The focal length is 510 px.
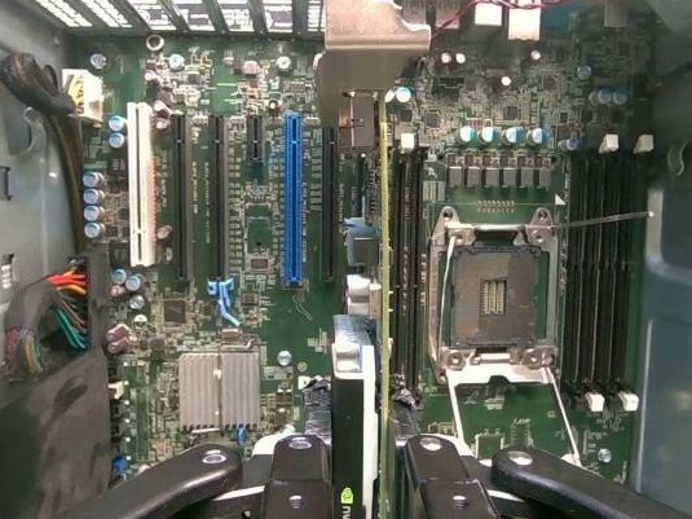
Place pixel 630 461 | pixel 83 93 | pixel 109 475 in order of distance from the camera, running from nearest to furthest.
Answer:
pixel 83 93 → pixel 109 475 → pixel 630 461

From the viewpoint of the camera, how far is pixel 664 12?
23.9 cm

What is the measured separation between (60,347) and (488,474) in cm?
22.0

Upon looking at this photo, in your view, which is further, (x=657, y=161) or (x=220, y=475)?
(x=657, y=161)

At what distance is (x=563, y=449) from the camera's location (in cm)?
31.5

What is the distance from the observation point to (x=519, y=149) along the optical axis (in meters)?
0.29

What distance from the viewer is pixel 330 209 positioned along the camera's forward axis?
284 mm

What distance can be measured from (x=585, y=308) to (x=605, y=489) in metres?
0.23

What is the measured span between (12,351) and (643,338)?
0.33 m

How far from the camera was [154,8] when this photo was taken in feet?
0.77

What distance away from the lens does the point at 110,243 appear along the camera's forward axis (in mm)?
275

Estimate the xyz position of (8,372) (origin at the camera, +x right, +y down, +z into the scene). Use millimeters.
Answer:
(-144, 48, 212)

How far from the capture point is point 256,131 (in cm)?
27.0

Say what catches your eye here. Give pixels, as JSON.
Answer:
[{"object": "gpu", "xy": [356, 385]}]

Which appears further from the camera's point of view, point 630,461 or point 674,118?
point 630,461

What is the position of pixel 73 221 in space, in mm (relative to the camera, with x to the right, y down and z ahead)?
(-150, -21, 274)

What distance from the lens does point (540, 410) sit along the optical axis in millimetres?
311

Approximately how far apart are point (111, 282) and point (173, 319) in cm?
3.9
